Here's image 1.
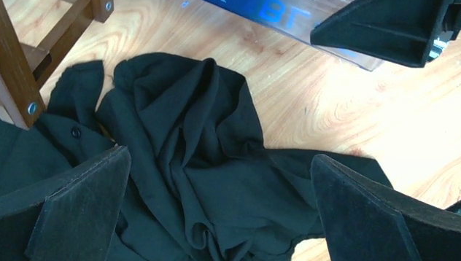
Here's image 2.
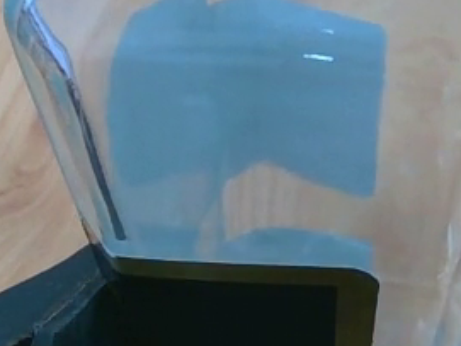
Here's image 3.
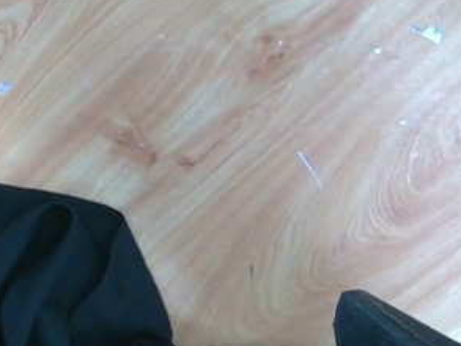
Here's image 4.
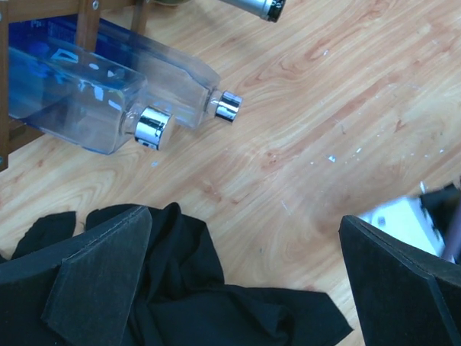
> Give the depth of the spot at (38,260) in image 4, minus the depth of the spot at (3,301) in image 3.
-227 mm
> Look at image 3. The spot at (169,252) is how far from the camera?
~374 mm
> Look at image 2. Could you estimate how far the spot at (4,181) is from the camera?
~447 mm
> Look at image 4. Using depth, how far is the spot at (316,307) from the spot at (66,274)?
~364 mm
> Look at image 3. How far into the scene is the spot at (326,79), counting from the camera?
~375 mm
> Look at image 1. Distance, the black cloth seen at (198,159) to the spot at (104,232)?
~187 mm
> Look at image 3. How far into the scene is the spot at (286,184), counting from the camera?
~375 mm
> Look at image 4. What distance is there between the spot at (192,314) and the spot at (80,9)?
~290 mm
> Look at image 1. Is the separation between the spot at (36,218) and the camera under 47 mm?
no
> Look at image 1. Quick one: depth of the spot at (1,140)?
~314 mm
